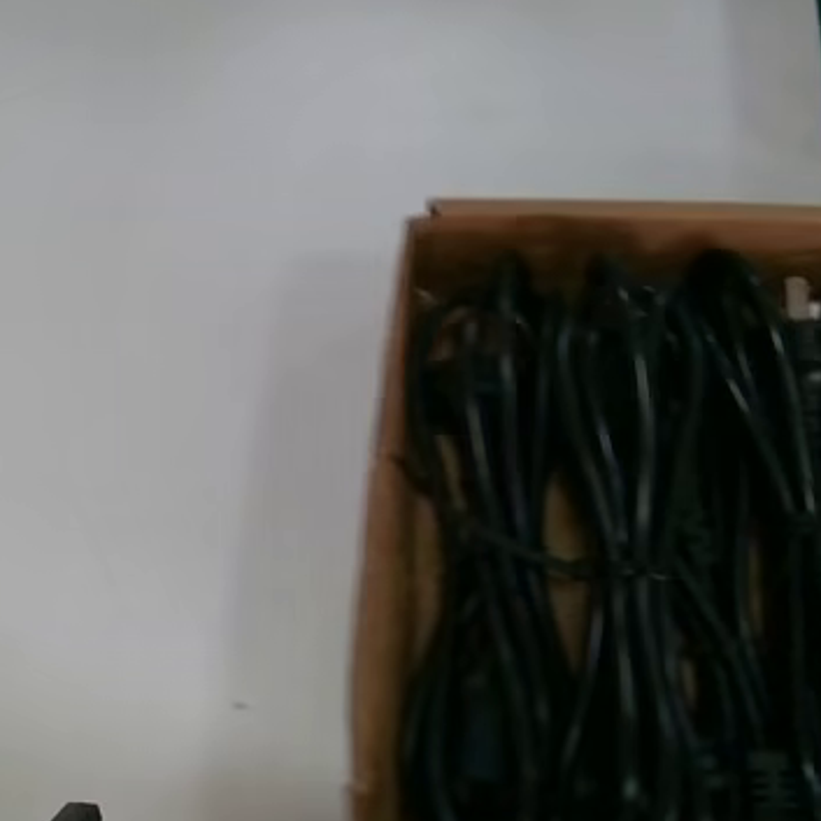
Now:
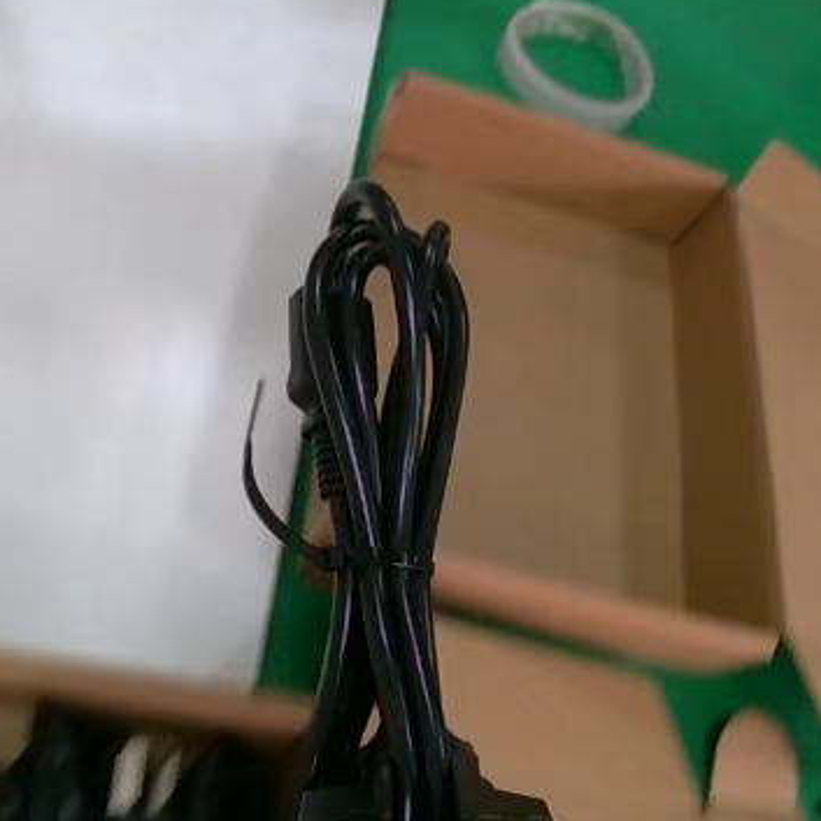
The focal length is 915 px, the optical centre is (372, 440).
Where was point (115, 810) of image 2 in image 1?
[798, 326]
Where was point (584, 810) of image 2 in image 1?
out of view
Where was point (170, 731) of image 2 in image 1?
[820, 267]
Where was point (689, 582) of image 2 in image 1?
out of view
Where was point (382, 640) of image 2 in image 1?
moved
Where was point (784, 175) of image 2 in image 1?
out of view
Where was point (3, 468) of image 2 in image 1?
[568, 121]
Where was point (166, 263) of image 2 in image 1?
out of view
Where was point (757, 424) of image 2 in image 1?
out of view
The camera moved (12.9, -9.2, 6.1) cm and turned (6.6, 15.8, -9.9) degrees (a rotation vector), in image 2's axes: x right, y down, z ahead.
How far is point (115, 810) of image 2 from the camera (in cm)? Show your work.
In image 1: (798, 326)
Lens distortion: small
With the camera's turn undone = (798, 326) rotated by (-6.6, -15.8, 9.9) degrees = (523, 485)
Shift in x = 523 - 115 = 408 px
Pixels from centre = 523 - 372 = 151 px
Depth = (focal length * move right - pixels from centre * move ahead) / shift = (915 * 12.9 - 151 * 6.1) / 408 = (11803.5 - 921.1) / 408 = 10882.4 / 408 = 26.7 cm
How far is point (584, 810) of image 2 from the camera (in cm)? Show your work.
In image 1: out of view, so can't triangulate
Depth ≈ 32.4 cm
